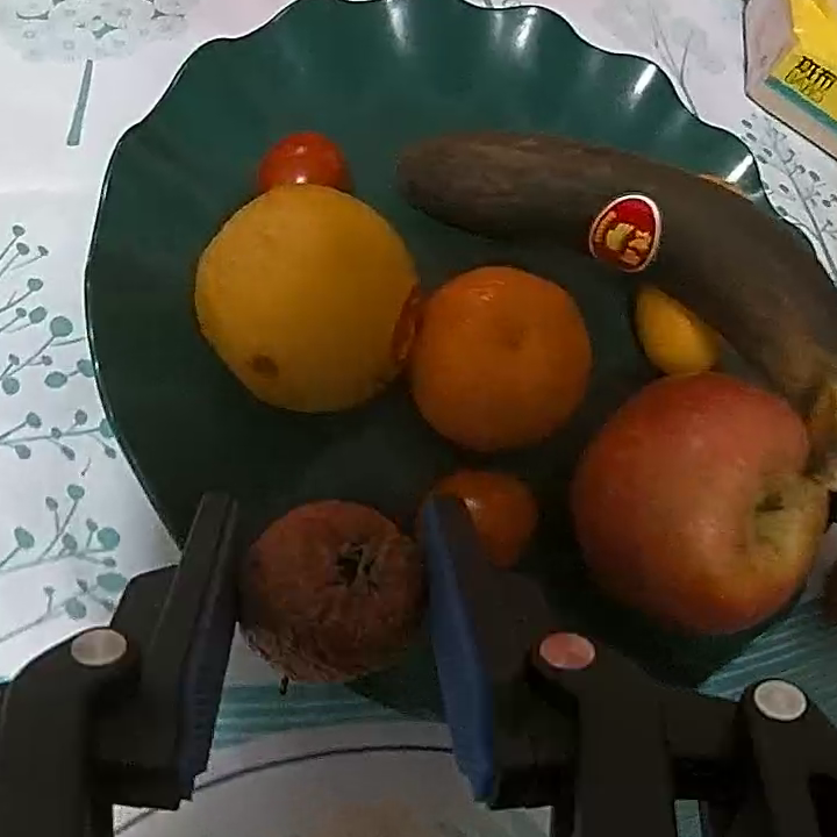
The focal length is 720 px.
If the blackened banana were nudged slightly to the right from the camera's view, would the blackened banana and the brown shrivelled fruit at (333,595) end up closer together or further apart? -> further apart
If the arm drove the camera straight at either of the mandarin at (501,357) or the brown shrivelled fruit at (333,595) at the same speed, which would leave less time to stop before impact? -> the brown shrivelled fruit
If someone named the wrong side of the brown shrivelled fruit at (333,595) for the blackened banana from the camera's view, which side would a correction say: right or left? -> right
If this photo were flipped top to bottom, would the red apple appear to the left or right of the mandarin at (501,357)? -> right
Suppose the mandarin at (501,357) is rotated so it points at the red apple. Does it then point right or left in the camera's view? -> right
